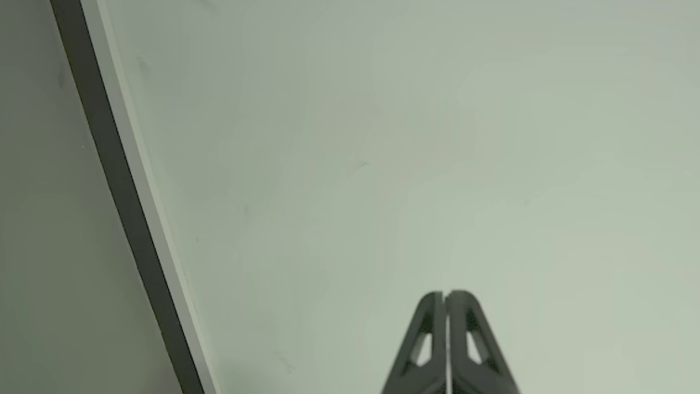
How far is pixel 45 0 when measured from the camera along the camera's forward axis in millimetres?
649

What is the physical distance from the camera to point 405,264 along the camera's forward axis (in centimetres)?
69.4

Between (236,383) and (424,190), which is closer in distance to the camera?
(424,190)

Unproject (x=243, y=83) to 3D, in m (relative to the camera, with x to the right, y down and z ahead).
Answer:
(-0.133, -0.144, 0.648)

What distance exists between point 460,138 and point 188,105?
1.204 feet

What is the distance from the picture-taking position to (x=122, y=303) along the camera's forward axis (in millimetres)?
745

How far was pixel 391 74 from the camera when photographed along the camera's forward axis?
23.85 inches

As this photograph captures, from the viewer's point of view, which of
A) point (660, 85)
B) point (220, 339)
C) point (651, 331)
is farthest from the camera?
point (220, 339)

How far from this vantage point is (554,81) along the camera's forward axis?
0.57 metres

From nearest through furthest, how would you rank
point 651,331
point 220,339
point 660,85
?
1. point 660,85
2. point 651,331
3. point 220,339

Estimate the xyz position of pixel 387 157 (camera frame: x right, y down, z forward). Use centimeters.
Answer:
(5.4, -5.4, 64.3)

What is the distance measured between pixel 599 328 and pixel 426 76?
18.98 inches

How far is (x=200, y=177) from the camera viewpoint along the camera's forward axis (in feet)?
2.33

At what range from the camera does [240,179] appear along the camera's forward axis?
697mm

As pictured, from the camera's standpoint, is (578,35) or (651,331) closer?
(578,35)

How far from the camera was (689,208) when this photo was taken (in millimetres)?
575

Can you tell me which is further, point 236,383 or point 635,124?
point 236,383

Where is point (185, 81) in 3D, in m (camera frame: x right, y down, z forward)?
(-0.209, -0.147, 0.664)

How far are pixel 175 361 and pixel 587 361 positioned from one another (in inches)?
28.84

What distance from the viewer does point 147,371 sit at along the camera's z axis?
78.8cm

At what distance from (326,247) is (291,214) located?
7.1 cm

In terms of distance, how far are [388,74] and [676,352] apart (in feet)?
2.12

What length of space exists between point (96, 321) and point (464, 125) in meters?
0.59
